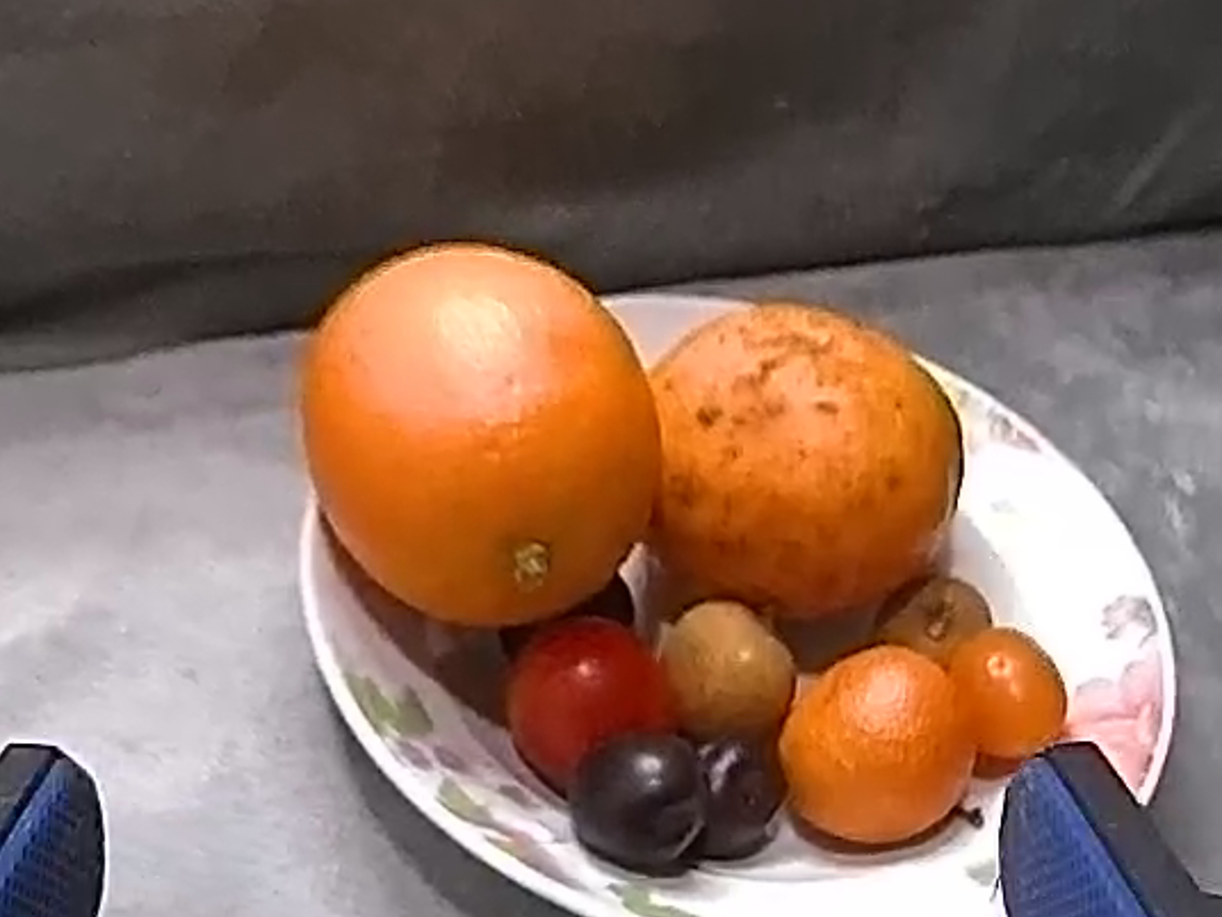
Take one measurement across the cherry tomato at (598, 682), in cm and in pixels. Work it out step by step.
Actual size ≈ 3.0 cm
Edges: (509, 734), (651, 652)
Apparent size = √((651 - 509)² + (734 - 652)²) = 164 px
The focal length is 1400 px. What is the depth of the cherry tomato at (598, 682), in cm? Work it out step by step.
Distance from the camera = focal length · actual size / apparent size = 1400 · 3.0 / 164 = 25.6 cm
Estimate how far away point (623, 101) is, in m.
0.357
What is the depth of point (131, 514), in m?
0.303
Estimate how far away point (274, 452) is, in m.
0.325
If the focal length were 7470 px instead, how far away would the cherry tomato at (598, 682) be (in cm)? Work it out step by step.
Distance from the camera = focal length · actual size / apparent size = 7470 · 3.0 / 164 = 136.6 cm
